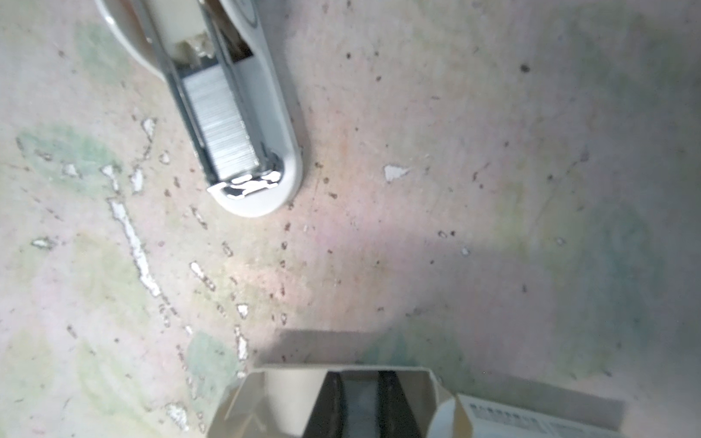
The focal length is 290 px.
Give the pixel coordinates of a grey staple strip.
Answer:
[359,417]

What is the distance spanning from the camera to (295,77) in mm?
86

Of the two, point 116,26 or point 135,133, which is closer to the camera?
point 116,26

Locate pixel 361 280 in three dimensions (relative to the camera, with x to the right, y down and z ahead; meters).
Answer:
(0.004, 0.018, 0.093)

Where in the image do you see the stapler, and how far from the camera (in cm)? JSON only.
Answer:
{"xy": [273, 126], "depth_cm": 8.0}

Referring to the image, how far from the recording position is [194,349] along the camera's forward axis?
10.1 cm

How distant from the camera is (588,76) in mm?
79

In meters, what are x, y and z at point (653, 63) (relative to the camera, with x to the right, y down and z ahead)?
(0.082, -0.040, 0.077)

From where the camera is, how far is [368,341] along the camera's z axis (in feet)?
0.312

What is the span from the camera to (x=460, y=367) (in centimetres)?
9.4

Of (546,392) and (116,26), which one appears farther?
(546,392)

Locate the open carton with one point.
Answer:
[285,398]

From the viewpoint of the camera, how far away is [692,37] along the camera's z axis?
0.075 meters

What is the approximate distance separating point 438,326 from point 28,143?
14.3 cm

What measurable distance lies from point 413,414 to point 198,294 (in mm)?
74

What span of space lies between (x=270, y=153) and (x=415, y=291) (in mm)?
58

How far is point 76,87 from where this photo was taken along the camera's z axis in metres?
0.092

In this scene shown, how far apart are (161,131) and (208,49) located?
0.110 feet

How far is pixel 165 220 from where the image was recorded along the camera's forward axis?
96 mm
